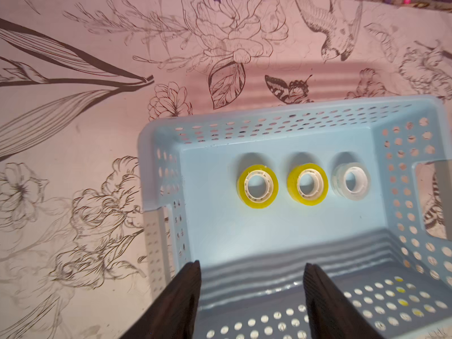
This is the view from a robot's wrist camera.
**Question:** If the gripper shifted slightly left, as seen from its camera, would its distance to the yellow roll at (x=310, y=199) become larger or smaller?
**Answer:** Larger.

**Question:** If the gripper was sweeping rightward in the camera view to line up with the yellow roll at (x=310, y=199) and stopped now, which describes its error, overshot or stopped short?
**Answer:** Stopped short.

